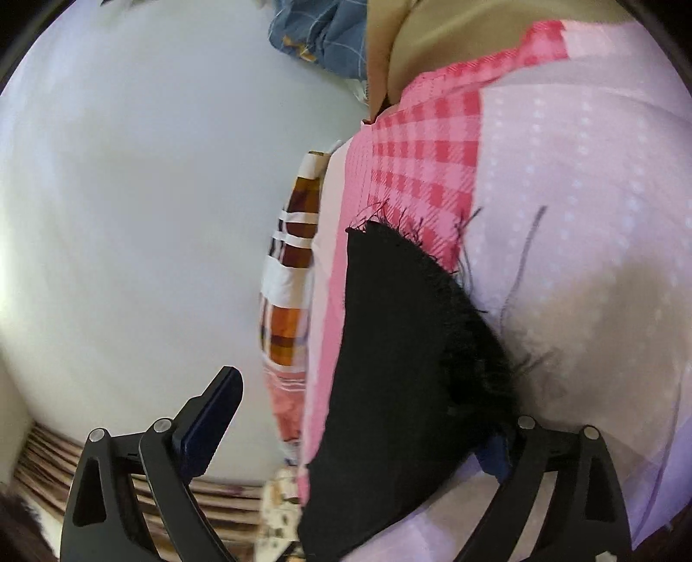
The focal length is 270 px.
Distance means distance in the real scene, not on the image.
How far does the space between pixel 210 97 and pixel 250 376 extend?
91.6 centimetres

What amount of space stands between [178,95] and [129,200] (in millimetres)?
341

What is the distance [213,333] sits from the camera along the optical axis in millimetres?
793

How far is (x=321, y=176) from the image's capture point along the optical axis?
21.72 inches

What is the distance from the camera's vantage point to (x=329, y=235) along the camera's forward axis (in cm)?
45.6

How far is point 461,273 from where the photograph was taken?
0.12 metres

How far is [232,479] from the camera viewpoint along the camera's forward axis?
1.18 meters

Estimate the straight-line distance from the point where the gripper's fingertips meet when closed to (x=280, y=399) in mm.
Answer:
755

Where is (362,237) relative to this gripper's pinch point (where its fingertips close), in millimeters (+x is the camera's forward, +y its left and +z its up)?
(84, -13, 82)

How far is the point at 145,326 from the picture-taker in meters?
0.73

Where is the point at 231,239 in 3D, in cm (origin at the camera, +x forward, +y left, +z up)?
(69.4, 32.2, 15.5)

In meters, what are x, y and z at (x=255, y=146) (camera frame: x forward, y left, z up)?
(0.605, 0.239, 0.394)

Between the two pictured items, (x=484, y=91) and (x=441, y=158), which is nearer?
(x=484, y=91)

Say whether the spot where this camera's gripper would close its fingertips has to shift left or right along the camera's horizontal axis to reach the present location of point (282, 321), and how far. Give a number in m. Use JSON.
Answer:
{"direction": "left", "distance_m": 0.160}

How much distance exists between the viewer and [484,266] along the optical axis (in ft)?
0.33

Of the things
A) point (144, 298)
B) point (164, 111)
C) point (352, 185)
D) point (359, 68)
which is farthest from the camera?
point (144, 298)

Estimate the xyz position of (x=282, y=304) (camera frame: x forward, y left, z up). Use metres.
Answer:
(0.649, 0.155, -0.025)

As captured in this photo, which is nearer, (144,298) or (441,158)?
(441,158)

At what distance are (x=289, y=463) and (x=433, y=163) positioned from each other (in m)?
1.14

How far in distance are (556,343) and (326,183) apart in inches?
20.87

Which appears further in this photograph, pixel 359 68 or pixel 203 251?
pixel 203 251

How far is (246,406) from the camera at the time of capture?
0.95 m

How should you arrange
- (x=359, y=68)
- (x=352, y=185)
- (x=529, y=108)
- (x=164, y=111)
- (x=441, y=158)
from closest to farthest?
(x=529, y=108), (x=441, y=158), (x=352, y=185), (x=359, y=68), (x=164, y=111)

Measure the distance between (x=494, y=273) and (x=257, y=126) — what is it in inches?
28.26

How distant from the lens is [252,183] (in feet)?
2.12

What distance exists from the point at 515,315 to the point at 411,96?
323 millimetres

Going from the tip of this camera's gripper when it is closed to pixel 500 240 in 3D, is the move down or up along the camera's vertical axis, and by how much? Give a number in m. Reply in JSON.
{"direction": "up", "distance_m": 0.058}
